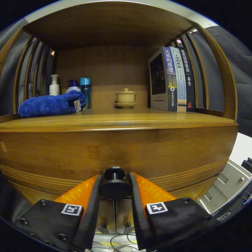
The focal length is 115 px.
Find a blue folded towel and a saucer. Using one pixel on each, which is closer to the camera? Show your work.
Blue folded towel: pixel (50, 104), depth ~ 23.7 cm
Saucer: pixel (126, 105), depth ~ 41.1 cm
Comparison: 23.7 < 41.1
Answer: blue folded towel
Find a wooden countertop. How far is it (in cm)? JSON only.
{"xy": [112, 120], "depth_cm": 15.0}
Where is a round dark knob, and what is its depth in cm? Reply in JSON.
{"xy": [114, 183], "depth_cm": 11.3}
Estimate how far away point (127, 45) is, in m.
0.415
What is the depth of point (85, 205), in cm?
7.5
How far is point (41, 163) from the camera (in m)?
0.145
